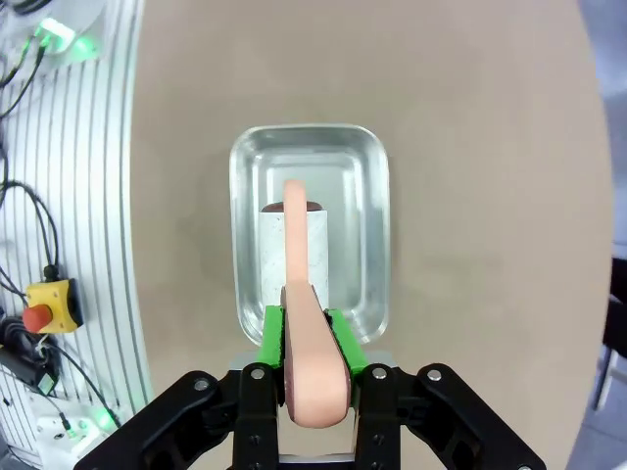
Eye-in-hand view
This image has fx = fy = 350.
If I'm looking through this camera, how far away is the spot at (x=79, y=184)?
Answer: 18.5in.
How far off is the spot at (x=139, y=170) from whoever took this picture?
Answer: 12.9in.
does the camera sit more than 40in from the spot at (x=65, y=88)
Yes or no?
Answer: No.
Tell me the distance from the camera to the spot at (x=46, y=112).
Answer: 17.8in.
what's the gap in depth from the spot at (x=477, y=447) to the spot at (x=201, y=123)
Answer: 9.9in.
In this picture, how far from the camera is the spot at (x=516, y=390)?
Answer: 14.6in.
